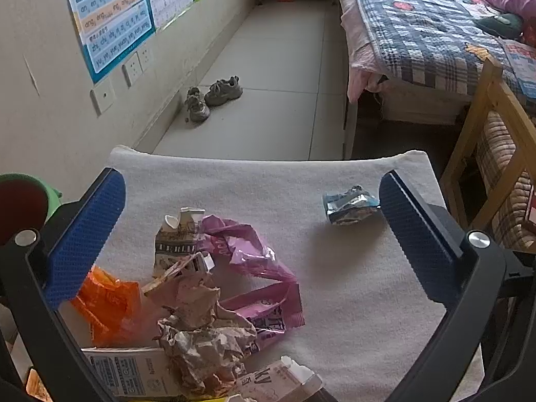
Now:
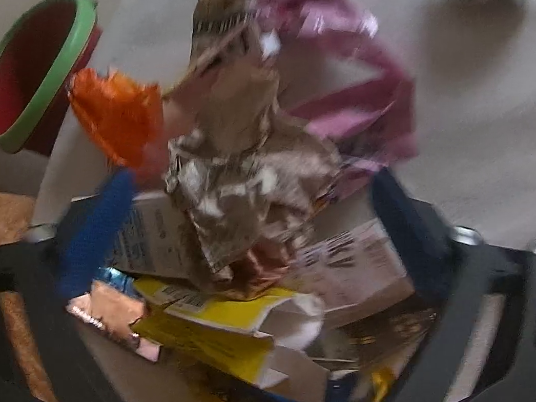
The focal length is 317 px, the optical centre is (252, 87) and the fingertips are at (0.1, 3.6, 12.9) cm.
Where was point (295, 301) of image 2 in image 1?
[242, 398]
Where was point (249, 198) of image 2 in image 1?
[214, 347]
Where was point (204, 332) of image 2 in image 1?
out of view
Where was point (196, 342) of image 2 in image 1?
out of view
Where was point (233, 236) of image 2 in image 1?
[206, 366]
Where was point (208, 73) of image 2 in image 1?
[172, 281]
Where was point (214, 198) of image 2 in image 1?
[195, 348]
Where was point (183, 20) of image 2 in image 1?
[143, 234]
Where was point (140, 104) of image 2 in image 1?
[121, 293]
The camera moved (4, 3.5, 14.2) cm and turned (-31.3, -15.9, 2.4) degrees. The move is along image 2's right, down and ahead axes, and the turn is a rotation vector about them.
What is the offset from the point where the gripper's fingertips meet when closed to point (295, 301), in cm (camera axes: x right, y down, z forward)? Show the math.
In image 1: (242, 398)
Lens distortion: too large to triangulate
Depth: about 12.4 cm
Right of the camera: about 2.0 cm
Down from the camera: about 10.2 cm
From the fingertips = (right, down, depth) - fingertips = (2.0, 10.2, 12.4) - (0.1, 3.6, 12.9) = (1.9, 6.6, -0.5) cm
Between the fingers? no
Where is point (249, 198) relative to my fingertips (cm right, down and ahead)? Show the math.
In image 1: (214, 347)
Lens distortion: too large to triangulate
Depth: about 13.1 cm
Right of the camera: about -0.1 cm
Down from the camera: about 4.8 cm
From the fingertips = (right, down, depth) - fingertips = (-0.1, 4.8, 13.1) - (0.1, 3.6, 12.9) = (-0.2, 1.2, 0.2) cm
Between the fingers? maybe
